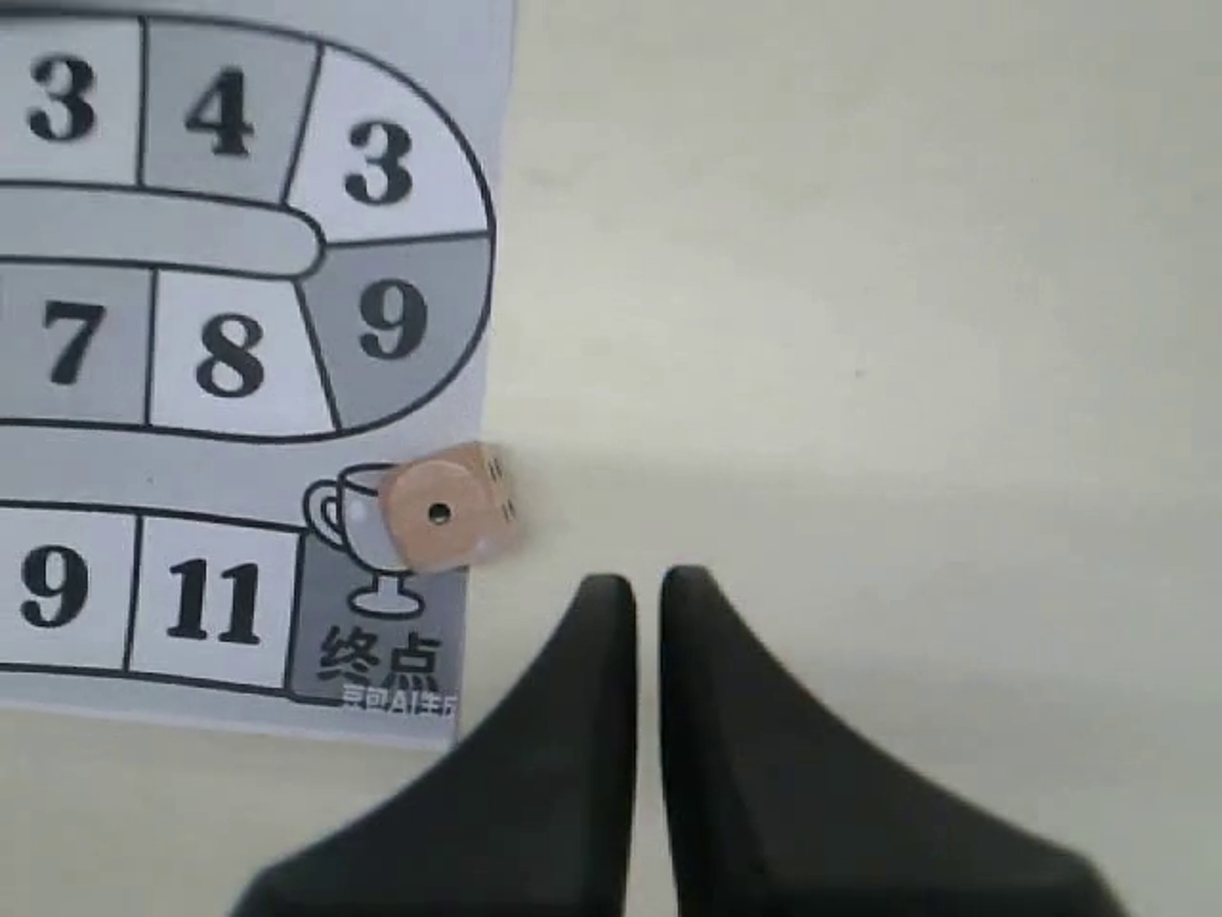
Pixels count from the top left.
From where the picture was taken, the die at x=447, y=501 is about 0.238 meters away.
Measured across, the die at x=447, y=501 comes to 0.032 meters.
